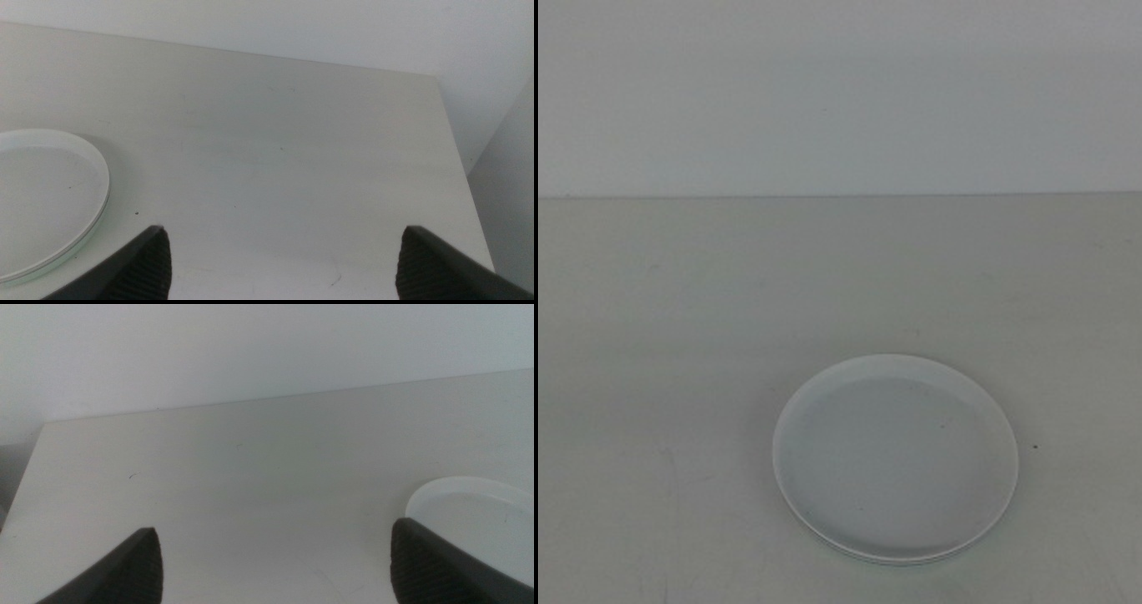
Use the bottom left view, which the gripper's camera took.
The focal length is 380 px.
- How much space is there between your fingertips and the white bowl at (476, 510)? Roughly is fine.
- 44 centimetres
